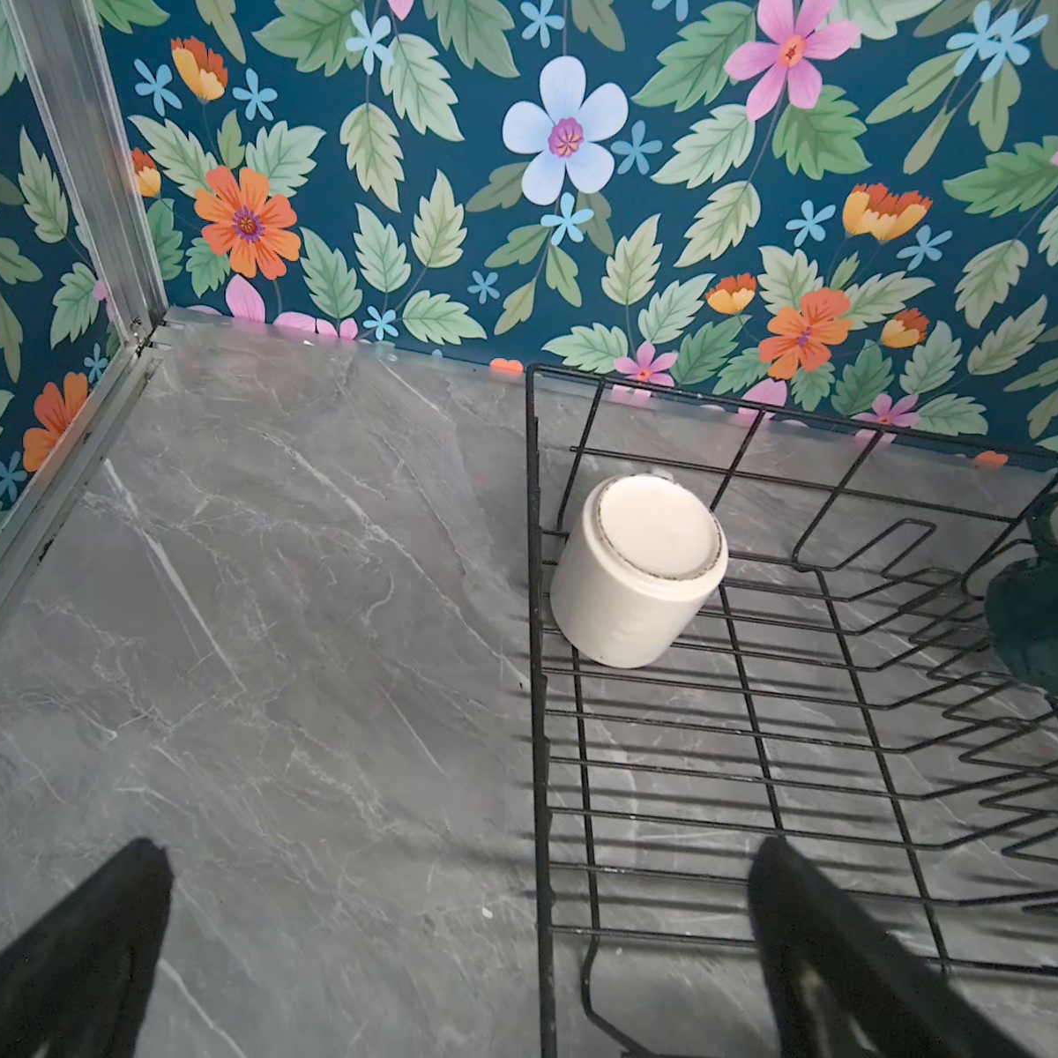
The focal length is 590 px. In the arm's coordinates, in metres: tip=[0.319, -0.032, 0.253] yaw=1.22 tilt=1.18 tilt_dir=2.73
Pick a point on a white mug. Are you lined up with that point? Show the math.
White mug: at (639, 570)
Going straight down, the gripper lands at: (390, 996)
Offset right in the picture: about 0.110 m
Offset up in the picture: about 0.162 m
Picture right, in the arm's axes = (cos(yaw), sin(yaw)) = (cos(1.22), sin(1.22)) = (0.344, 0.939)
Picture up, in the arm's axes = (-sin(yaw), cos(yaw)) = (-0.939, 0.344)
Move = offset right * picture right + offset up * picture up = 0.110 * (0.344, 0.939) + 0.162 * (-0.939, 0.344) = (-0.114, 0.159) m
Target = tip + move = (0.319, -0.032) + (-0.114, 0.159) = (0.205, 0.127) m
Distance to move = sqrt((-0.114)^2 + 0.159^2) = 0.196 m
Lined up (within 0.02 m)? 0.196 >= 0.02, so no
